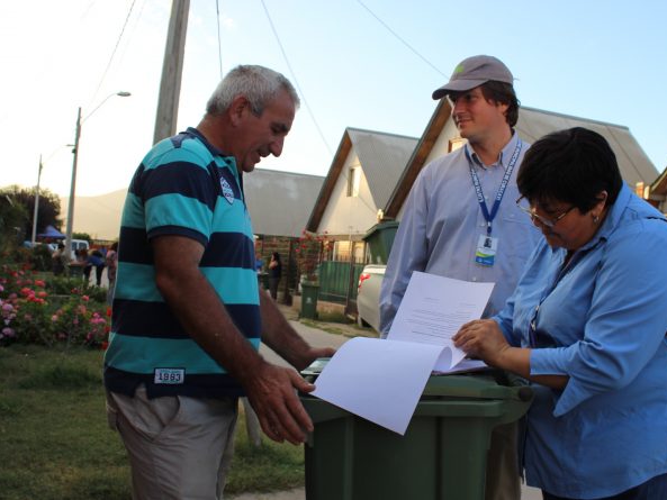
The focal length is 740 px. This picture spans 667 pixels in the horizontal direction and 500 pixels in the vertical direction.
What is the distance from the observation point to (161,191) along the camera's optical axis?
204cm

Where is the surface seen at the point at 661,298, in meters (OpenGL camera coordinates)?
(0.83, -0.12, -1.84)

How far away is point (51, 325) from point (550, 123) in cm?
1357

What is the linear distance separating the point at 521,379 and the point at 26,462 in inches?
152

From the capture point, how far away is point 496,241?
281 cm

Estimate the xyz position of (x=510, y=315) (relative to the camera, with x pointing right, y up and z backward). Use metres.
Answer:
(0.59, -0.22, -2.44)

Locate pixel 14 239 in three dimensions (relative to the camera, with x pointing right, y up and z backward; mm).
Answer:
(-8281, 264, -19407)

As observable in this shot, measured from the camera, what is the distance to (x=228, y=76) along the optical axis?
2368 mm

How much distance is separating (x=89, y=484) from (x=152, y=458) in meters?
2.62

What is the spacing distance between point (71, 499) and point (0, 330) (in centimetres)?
615

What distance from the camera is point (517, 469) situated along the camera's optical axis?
264cm

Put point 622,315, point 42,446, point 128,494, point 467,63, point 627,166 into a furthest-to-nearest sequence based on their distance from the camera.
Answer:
point 627,166 → point 42,446 → point 128,494 → point 467,63 → point 622,315

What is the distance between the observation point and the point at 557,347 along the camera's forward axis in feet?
6.75

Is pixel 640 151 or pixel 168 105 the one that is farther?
pixel 640 151

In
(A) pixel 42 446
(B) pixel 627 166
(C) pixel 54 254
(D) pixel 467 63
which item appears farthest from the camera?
(C) pixel 54 254

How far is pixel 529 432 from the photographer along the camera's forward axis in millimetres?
2180

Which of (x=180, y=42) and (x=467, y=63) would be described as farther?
(x=180, y=42)

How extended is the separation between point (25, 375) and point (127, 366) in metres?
6.19

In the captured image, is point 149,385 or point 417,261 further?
point 417,261

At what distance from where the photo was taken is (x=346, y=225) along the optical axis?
2591 centimetres

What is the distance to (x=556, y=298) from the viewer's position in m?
2.08

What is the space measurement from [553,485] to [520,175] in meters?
0.88

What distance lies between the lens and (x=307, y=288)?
1914 cm
